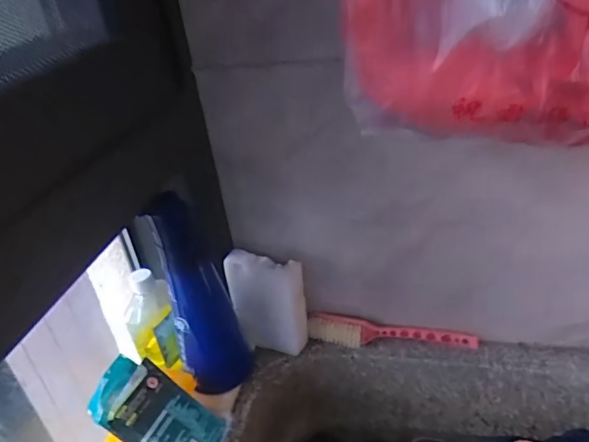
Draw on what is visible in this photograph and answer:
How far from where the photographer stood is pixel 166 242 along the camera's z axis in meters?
0.52

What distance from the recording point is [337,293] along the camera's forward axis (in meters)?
0.66

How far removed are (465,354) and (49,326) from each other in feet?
1.90

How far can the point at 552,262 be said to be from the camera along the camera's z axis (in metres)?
0.55

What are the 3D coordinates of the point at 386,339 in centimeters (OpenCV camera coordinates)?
(12.1, 15.6, 64.7)

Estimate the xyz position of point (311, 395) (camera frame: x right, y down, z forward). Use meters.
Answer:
(0.024, 0.243, 0.687)

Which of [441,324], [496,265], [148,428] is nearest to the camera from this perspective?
[148,428]

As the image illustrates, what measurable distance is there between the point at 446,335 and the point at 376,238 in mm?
169

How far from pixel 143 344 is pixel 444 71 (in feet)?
1.56

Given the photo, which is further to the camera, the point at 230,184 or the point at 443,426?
the point at 443,426

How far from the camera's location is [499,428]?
0.66 m

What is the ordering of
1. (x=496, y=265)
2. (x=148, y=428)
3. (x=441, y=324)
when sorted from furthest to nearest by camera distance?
1. (x=441, y=324)
2. (x=496, y=265)
3. (x=148, y=428)

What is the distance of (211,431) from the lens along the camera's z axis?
1.731 feet

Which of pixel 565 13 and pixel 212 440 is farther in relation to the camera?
pixel 212 440

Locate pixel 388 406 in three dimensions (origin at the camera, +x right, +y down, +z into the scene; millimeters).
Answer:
(133, 263, 695)

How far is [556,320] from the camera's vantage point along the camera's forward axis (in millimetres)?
601

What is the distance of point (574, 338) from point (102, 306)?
2.270 ft

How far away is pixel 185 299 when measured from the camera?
55.3 centimetres

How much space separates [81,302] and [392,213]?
1.653 ft

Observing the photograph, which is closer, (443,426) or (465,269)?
(465,269)

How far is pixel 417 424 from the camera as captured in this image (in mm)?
689

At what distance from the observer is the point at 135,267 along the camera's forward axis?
62.8cm

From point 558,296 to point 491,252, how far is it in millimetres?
104
